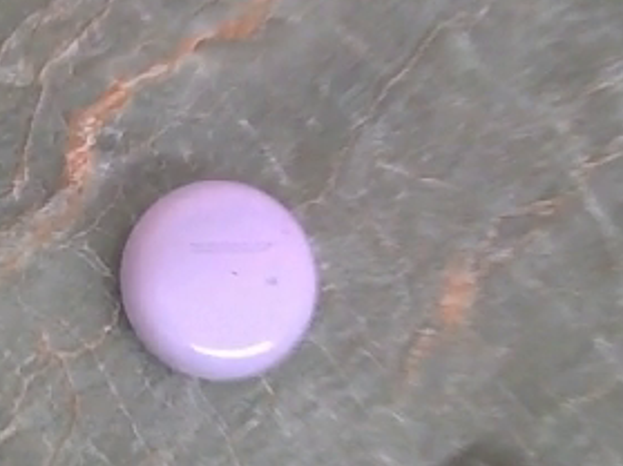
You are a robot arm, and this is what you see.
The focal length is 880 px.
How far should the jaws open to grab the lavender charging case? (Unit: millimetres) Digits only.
48
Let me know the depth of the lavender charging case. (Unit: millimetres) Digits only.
210
